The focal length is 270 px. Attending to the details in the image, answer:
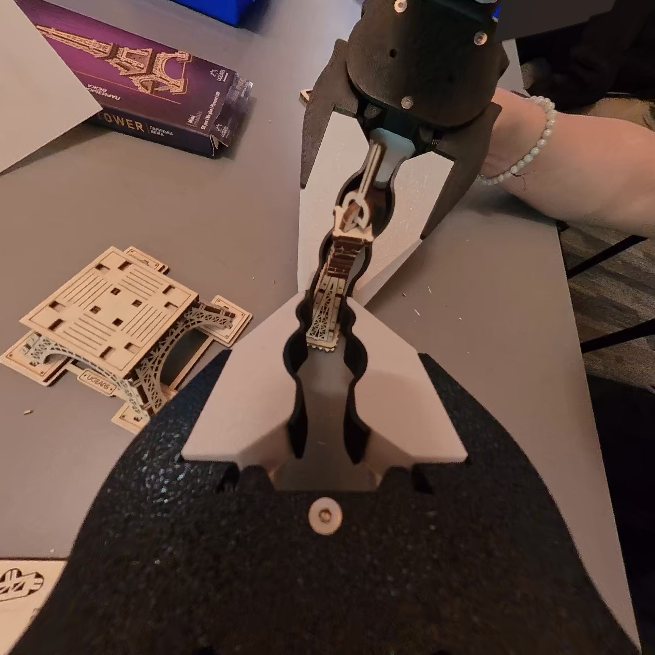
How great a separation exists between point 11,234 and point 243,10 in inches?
12.84

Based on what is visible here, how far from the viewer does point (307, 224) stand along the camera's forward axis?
0.481ft

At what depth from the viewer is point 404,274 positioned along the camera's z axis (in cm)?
22.3

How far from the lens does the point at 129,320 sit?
11.9 cm

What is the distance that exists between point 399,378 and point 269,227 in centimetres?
16.4

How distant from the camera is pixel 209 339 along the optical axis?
6.24 inches

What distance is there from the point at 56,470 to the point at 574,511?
0.295 m

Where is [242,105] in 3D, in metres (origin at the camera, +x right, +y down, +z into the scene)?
(-0.070, -0.184, 0.228)

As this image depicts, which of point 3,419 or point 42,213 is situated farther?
point 42,213

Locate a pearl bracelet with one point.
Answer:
[536, 150]

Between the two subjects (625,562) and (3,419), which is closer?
(3,419)

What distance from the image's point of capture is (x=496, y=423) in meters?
0.072

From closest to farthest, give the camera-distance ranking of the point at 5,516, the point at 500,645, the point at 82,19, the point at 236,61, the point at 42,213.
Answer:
the point at 500,645
the point at 5,516
the point at 42,213
the point at 82,19
the point at 236,61

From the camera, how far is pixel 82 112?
0.182 m

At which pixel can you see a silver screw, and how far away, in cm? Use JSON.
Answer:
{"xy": [325, 515], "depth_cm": 5.2}

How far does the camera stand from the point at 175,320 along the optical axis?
0.124 metres

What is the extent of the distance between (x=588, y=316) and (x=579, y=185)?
1641mm

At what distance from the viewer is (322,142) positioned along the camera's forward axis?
14.1 centimetres

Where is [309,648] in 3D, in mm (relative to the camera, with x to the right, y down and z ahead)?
(-2, 43, 37)
